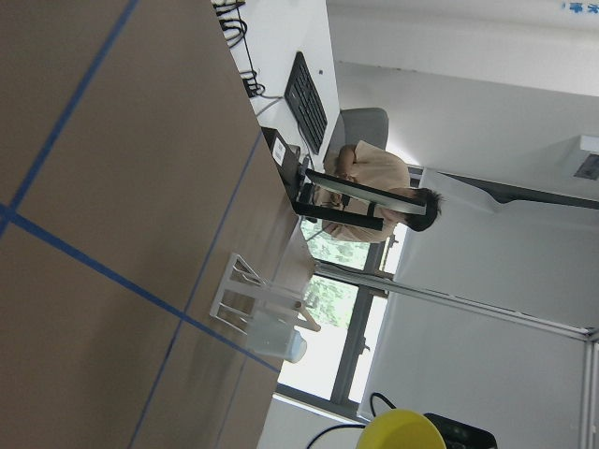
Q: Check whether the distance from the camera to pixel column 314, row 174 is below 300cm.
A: Yes
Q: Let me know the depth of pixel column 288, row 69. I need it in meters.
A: About 1.258m
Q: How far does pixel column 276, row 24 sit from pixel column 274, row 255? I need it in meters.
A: About 0.606m
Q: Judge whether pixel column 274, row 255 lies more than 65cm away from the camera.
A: Yes
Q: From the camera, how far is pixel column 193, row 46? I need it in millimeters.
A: About 618mm
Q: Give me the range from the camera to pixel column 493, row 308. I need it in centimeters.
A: About 141.6cm
